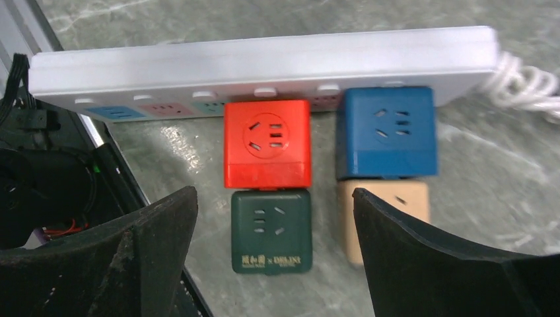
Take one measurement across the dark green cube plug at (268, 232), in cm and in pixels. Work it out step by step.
Real size ≈ 5.5 cm
Edge pixels: (232, 233), (311, 231)
Size in pixels = √((311 − 232)² + (233 − 231)²) = 79 px
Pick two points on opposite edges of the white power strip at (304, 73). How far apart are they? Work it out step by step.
Real size ≈ 29.4 cm
Edge pixels: (29, 88), (496, 63)
Size in pixels = √((496 − 29)² + (88 − 63)²) = 468 px
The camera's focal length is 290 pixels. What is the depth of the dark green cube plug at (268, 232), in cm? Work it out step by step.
Depth = focal length × real size ÷ size in pixels = 290 × 5.5 ÷ 79 = 20.2 cm
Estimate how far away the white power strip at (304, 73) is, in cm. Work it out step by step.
Depth = focal length × real size ÷ size in pixels = 290 × 29.4 ÷ 468 = 18.2 cm
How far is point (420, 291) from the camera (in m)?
0.075
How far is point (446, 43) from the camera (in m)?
0.171
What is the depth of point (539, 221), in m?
0.242
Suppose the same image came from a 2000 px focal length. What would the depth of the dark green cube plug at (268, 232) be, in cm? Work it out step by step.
Depth = focal length × real size ÷ size in pixels = 2000 × 5.5 ÷ 79 = 139.2 cm
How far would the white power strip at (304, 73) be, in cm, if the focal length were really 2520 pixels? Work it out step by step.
Depth = focal length × real size ÷ size in pixels = 2520 × 29.4 ÷ 468 = 158.3 cm
